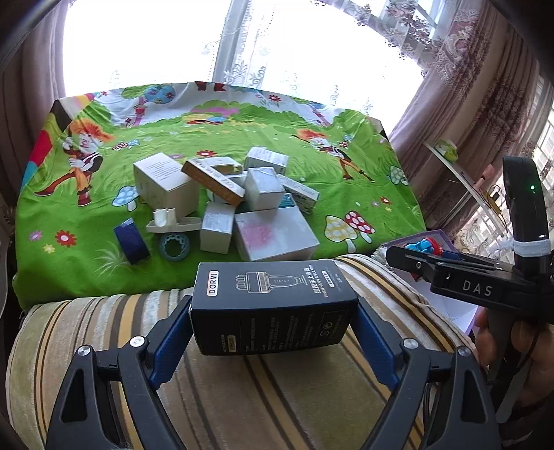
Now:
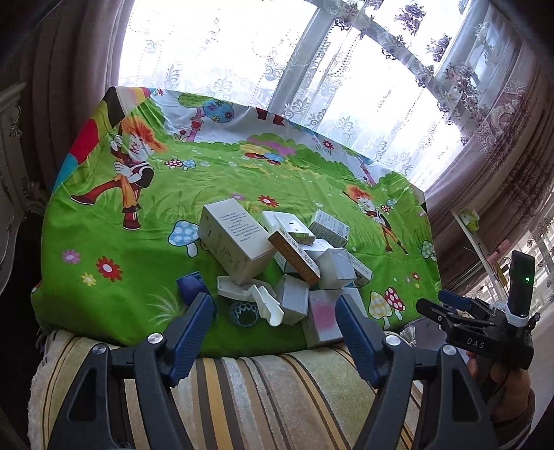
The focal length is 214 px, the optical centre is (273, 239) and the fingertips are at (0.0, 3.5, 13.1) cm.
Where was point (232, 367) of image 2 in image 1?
[154, 294]
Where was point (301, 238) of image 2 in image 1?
[225, 169]
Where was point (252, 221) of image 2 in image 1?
[175, 164]
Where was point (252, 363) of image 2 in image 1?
[177, 290]
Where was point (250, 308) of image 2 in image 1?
[174, 238]
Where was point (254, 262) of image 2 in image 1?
[172, 194]
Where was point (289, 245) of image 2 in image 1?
[203, 171]
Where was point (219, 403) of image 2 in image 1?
[128, 324]
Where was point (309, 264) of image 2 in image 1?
[228, 186]
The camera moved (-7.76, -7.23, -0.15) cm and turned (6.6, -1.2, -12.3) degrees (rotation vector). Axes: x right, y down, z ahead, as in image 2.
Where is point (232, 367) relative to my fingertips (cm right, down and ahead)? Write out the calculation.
Match in image 1: (154, 294)
Lens distortion: too large to triangulate
Estimated depth: about 17.0 cm
Right of the camera: about -3.8 cm
Down from the camera: about 11.8 cm
From the fingertips = (right, down, depth) - fingertips = (-3.8, 11.8, 17.0) - (0.0, 3.5, 13.1) = (-3.8, 8.3, 3.9) cm
Between the fingers? no
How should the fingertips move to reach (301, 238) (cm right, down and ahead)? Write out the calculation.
Match in image 1: (225, 169)
Lens distortion: small
With the camera's turn undone = (225, 169) rotated by (-6.6, 1.2, 12.3) degrees = (244, 188)
Parallax in x = 244 - 301 = -57 px
Pixels from centre = 244 - 273 = -29 px
Depth = (focal length * move right - pixels from centre * move ahead) / parallax = (214 * (-7.76) - (-29) * (-0.15)) / (-57) = (-1660.64 - 4.35) / (-57) = -1664.99 / (-57) = 29.2 cm
Right of the camera = (x - centre x) * depth / focal length = (301 - 273) * 29.2 / 214 = 3.8 cm
Down from the camera = (y - centre y) * depth / focal length = (238 - 239) * 29.2 / 214 = -0.1 cm
From the fingertips = (right, down, depth) - fingertips = (3.8, -0.1, 29.2) - (0.0, 3.5, 13.1) = (3.8, -3.6, 16.1) cm
Between the fingers? no
